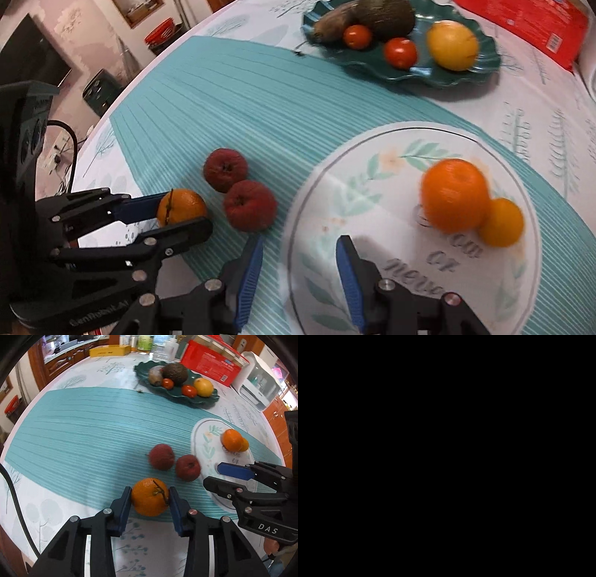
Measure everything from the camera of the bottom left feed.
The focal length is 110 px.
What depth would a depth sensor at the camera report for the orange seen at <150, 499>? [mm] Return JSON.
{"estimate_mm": 97}
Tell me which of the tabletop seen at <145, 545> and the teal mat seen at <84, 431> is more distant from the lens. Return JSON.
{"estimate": "teal mat"}
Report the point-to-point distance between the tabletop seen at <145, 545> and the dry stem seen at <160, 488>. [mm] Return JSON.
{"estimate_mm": 74}
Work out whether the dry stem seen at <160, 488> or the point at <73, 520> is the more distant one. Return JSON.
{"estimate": "dry stem seen at <160, 488>"}
